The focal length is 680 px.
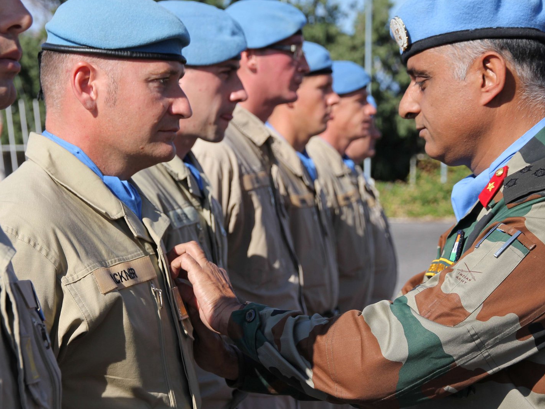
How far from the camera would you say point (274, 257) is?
3.85 m

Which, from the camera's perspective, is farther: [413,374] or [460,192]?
[460,192]

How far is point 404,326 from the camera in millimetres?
1952

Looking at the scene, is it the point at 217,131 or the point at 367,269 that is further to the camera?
the point at 367,269

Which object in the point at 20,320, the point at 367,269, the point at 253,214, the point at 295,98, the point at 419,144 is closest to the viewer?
the point at 20,320

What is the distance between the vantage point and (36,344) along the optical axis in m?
1.49

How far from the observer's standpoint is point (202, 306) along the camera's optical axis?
225 centimetres

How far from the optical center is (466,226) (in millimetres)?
2313

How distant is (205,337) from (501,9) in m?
1.49

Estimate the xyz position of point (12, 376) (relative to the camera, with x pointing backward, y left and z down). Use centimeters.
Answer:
(-136, 52, 34)

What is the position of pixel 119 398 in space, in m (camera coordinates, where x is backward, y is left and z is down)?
(-1.90, 0.43, 0.54)

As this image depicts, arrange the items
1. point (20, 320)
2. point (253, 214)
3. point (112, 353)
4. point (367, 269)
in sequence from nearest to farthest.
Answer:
point (20, 320), point (112, 353), point (253, 214), point (367, 269)

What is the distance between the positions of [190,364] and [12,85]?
1.08m

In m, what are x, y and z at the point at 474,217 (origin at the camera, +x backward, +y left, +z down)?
(-2.28, -0.68, 0.04)

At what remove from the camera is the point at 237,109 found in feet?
14.4

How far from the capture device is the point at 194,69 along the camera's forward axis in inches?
132

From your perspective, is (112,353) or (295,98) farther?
(295,98)

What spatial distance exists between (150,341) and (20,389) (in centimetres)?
65

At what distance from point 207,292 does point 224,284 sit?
0.29 feet

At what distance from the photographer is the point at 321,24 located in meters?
23.5

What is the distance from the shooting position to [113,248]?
2.01m

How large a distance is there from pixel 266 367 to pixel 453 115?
41.6 inches

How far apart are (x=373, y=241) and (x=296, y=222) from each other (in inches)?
68.2
